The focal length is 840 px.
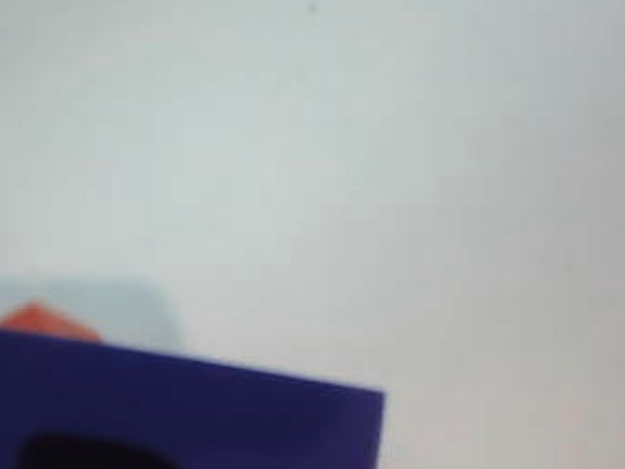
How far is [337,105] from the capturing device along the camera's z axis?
22.7 cm

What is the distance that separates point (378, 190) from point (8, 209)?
0.323ft

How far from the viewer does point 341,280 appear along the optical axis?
0.216 m

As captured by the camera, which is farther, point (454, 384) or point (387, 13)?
point (387, 13)

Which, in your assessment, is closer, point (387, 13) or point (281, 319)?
point (281, 319)

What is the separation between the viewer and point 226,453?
84 millimetres

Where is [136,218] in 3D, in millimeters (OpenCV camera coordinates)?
(-46, -4, 220)

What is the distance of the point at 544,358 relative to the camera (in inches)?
8.33

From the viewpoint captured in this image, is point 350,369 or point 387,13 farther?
point 387,13

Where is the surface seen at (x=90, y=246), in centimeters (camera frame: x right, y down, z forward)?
(-5.8, 0.3, 21.8)

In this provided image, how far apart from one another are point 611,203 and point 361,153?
6.2cm

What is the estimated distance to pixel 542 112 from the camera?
22.7 cm

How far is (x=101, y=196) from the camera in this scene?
22.1 cm

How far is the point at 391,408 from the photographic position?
0.208 m

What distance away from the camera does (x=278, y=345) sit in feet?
0.694

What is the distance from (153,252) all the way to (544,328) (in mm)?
99

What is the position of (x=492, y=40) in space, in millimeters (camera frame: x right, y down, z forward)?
(47, -51, 232)

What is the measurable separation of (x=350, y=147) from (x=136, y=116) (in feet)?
0.191

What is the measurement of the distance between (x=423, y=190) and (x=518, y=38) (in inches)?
1.91

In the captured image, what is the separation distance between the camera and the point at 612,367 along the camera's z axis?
211 mm

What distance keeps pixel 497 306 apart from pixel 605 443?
0.040m
